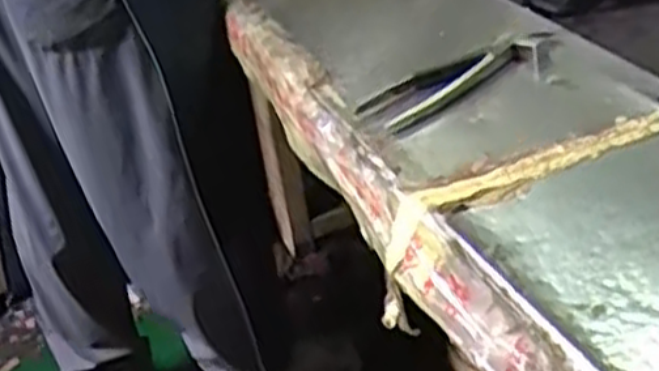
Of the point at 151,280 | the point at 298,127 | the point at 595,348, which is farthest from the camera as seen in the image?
the point at 151,280

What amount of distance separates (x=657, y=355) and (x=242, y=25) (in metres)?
0.630

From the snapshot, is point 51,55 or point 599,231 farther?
point 51,55

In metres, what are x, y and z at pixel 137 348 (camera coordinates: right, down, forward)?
(-0.281, 0.239, 1.413)

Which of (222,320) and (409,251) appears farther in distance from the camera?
(222,320)

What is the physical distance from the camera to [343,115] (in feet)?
2.594

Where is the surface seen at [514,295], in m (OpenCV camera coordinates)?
(0.104, 0.062, 0.549)

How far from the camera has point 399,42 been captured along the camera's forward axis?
93.5 centimetres

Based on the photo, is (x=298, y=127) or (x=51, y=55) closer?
(x=298, y=127)

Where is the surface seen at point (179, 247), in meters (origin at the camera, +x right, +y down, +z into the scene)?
(-0.189, 0.078, 1.216)

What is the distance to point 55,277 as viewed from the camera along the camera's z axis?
1483mm

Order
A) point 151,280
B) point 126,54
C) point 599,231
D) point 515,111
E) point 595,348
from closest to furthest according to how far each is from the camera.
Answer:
point 595,348
point 599,231
point 515,111
point 126,54
point 151,280

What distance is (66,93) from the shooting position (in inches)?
47.56

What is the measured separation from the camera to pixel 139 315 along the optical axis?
1.913m

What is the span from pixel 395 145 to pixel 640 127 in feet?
0.579

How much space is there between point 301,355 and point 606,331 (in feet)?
3.318

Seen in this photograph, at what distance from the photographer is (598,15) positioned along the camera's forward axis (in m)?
1.012

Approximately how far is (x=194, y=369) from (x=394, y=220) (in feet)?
2.634

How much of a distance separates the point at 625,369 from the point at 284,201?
4.401ft

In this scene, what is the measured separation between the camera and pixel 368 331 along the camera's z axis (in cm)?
152.3

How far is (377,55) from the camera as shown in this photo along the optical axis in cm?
90.2

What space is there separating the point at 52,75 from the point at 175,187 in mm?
200

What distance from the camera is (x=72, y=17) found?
1064 millimetres
